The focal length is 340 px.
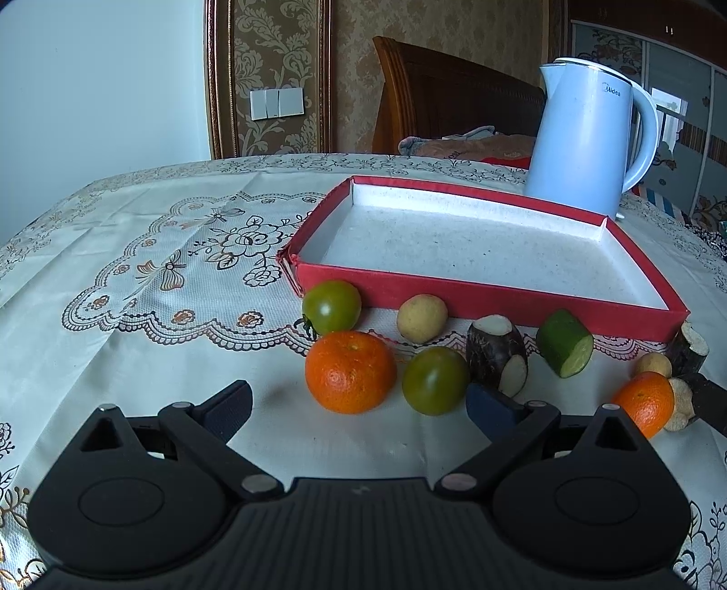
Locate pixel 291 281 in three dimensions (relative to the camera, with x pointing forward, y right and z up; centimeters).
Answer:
(22.0, -4.5, 1.4)

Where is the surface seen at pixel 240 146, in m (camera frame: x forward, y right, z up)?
(0.843, -0.334, 0.437)

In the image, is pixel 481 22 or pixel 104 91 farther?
pixel 481 22

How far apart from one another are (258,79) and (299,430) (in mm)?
955

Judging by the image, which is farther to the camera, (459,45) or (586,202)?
(459,45)

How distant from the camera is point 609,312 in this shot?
185 millimetres

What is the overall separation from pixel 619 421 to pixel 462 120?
5.069ft

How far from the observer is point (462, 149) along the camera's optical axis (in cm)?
103.8

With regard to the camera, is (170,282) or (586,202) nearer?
(170,282)

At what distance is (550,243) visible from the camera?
31.3cm

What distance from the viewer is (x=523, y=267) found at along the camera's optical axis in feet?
0.89

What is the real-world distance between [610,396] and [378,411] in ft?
0.47

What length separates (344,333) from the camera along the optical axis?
16.4 centimetres

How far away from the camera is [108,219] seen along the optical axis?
1.222 ft

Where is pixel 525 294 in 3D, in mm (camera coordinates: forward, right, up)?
(191, 102, 5)

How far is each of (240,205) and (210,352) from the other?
0.25 meters

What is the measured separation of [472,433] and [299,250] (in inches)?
6.53

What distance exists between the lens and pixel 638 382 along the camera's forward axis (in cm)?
12.5

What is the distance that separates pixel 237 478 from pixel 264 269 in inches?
8.59

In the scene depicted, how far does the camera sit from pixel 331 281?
0.657 feet

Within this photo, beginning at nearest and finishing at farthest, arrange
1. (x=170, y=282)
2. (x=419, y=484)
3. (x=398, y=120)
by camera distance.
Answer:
(x=419, y=484)
(x=170, y=282)
(x=398, y=120)

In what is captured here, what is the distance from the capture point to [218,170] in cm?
53.2

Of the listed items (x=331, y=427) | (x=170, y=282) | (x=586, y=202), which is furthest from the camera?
(x=586, y=202)
